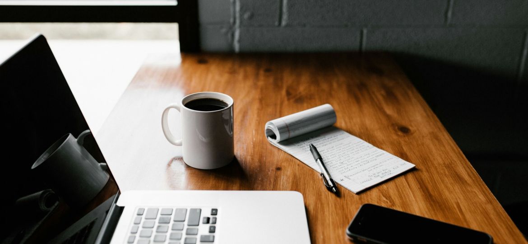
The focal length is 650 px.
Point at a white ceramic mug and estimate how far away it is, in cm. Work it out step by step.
Pixel: (203, 132)
Edge pixels: (188, 95), (218, 167)
Apparent span = √((218 - 188)² + (167 - 95)²) = 78 px
Real span ≈ 11.4 cm
Distance from the camera = focal length · real span / apparent span = 650 · 11.4 / 78 = 95.0 cm
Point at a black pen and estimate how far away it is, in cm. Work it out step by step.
Pixel: (323, 170)
Edge pixels: (310, 144), (335, 193)
Apparent span = √((335 - 310)² + (193 - 144)²) = 55 px
Real span ≈ 7.9 cm
Distance from the camera = focal length · real span / apparent span = 650 · 7.9 / 55 = 93.4 cm
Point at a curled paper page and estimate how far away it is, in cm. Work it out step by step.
Pixel: (300, 123)
Edge pixels: (266, 133), (335, 112)
Apparent span = √((335 - 266)² + (133 - 112)²) = 72 px
Real span ≈ 11.9 cm
Distance from the camera = focal length · real span / apparent span = 650 · 11.9 / 72 = 107.4 cm
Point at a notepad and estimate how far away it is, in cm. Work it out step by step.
Pixel: (334, 148)
Edge pixels: (270, 121), (394, 175)
Apparent span = √((394 - 270)² + (175 - 121)²) = 135 px
Real span ≈ 21.5 cm
Distance from the camera = focal length · real span / apparent span = 650 · 21.5 / 135 = 103.5 cm
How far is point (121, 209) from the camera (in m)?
0.87
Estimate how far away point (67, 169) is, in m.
0.80
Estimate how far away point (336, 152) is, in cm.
101.6
